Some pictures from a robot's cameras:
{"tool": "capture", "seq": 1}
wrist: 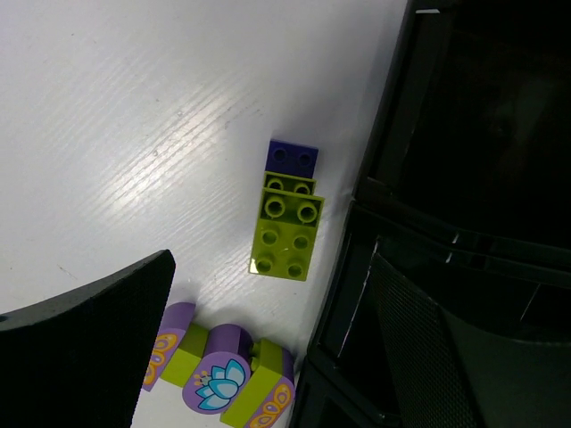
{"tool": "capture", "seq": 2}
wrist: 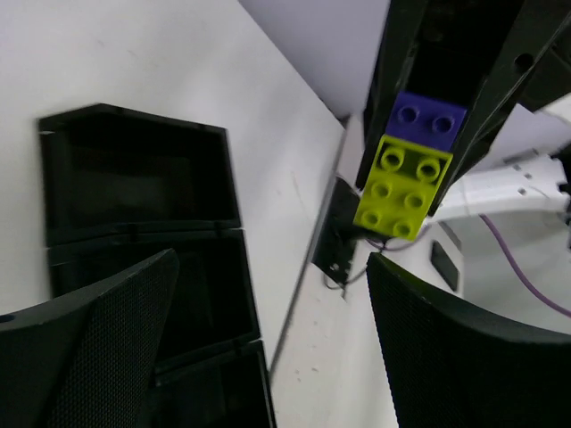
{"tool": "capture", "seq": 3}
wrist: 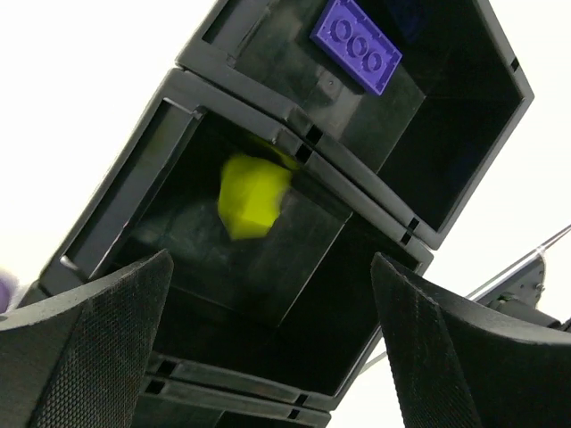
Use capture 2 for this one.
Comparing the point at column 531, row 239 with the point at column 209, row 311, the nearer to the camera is the point at column 209, row 311.
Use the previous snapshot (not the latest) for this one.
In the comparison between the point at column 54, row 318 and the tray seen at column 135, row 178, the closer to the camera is the point at column 54, row 318.
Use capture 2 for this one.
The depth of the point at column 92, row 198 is 35.8 cm.
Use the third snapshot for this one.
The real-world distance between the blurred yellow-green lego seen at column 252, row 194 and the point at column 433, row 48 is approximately 15.5 cm.
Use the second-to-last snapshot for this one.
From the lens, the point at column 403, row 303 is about 10.7 cm away.
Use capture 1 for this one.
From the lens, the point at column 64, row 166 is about 23.0 cm away.
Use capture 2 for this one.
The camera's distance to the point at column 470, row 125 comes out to 16.3 cm.
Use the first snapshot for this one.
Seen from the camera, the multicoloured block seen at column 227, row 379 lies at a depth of 25.3 cm.
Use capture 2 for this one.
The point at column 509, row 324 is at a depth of 7.9 cm.
